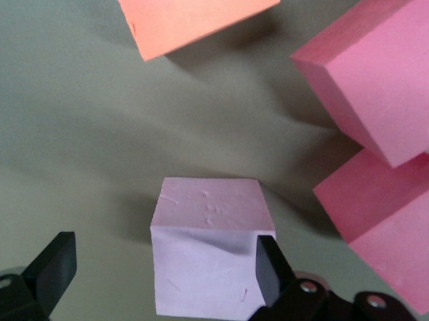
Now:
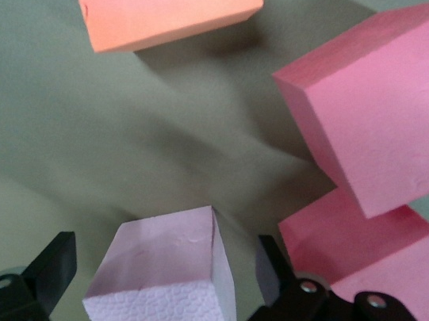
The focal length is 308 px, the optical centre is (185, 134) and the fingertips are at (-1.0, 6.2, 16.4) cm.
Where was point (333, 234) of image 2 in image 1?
[364, 188]
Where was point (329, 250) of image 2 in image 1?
[362, 203]
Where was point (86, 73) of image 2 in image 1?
[125, 80]
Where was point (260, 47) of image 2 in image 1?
[276, 34]
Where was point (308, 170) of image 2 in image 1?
[334, 137]
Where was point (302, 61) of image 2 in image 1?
[316, 41]
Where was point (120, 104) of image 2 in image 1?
[158, 102]
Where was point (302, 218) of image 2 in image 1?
[334, 180]
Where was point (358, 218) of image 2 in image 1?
[385, 170]
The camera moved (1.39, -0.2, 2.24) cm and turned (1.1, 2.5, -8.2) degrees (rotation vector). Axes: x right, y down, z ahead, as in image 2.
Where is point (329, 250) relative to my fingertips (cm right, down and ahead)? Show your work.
In image 1: (362, 203)
Lens distortion: small
Without the rotation = (362, 203) rotated by (-1.1, -2.5, 8.2) degrees = (334, 231)
Disparity in y = 231 − 250 = -19 px
Pixels from centre = 231 − 134 = 97 px
Depth = (focal length × move down − pixels from centre × move ahead) ÷ disparity = (308 × (-0.2) − 97 × 2.24) ÷ (-19) = (-61.6 − 217.28) ÷ (-19) = -278.88 ÷ (-19) = 14.7 cm
Right of the camera = (x − centre x) × depth ÷ focal length = (329 − 185) × 14.7 ÷ 308 = 6.9 cm
Down from the camera = (y − centre y) × depth ÷ focal length = (250 − 134) × 14.7 ÷ 308 = 5.5 cm
From the fingertips = (right, down, depth) − fingertips = (6.9, 5.5, 14.7) − (-1.0, 6.2, 16.4) = (7.9, -0.7, -1.7) cm
Between the fingers? no
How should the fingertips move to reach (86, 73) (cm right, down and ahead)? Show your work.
In image 1: (125, 80)
Lens distortion: small
Without the rotation = (125, 80) rotated by (-1.1, -2.5, 8.2) degrees = (119, 77)
Disparity in x = 119 − 86 = 33 px
Pixels from centre = 119 − 185 = -66 px
Depth = (focal length × move right − pixels from centre × move ahead) ÷ disparity = (308 × 1.39 − (-66) × 2.24) ÷ 33 = (428.12 − (-147.84)) ÷ 33 = 575.96 ÷ 33 = 17.5 cm
Right of the camera = (x − centre x) × depth ÷ focal length = (86 − 185) × 17.5 ÷ 308 = -5.6 cm
Down from the camera = (y − centre y) × depth ÷ focal length = (73 − 134) × 17.5 ÷ 308 = -3.5 cm
From the fingertips = (right, down, depth) − fingertips = (-5.6, -3.5, 17.5) − (-1.0, 6.2, 16.4) = (-4.6, -9.7, 1.1) cm
Between the fingers? no
